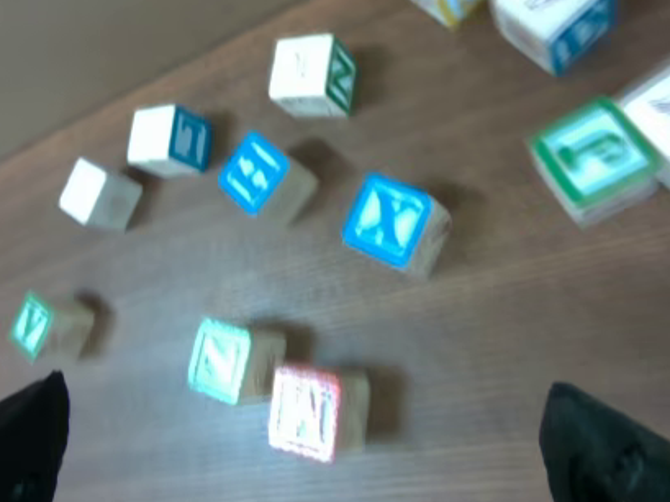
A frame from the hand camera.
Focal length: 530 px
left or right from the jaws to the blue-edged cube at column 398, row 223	Right.
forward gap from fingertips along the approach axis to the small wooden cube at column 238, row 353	11 cm.
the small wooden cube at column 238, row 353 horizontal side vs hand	Left.
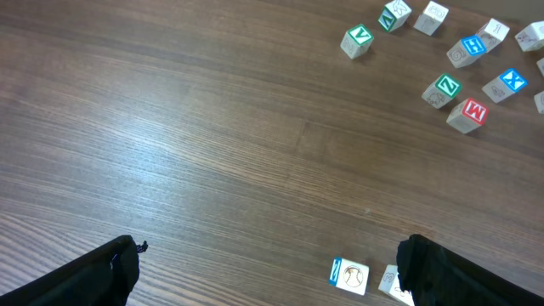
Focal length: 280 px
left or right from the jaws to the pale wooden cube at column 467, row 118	Right.
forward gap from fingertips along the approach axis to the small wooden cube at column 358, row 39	34 cm.
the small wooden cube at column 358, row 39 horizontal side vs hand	Right.
